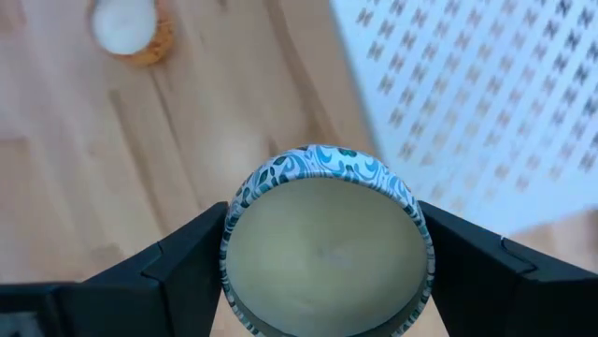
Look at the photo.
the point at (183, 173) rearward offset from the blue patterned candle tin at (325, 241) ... 8.0 inches
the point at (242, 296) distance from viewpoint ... 3.3 inches
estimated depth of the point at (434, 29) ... 5.4 inches
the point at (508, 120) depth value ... 5.5 inches
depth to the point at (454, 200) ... 5.7 inches
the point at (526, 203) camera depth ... 5.7 inches
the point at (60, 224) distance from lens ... 11.3 inches
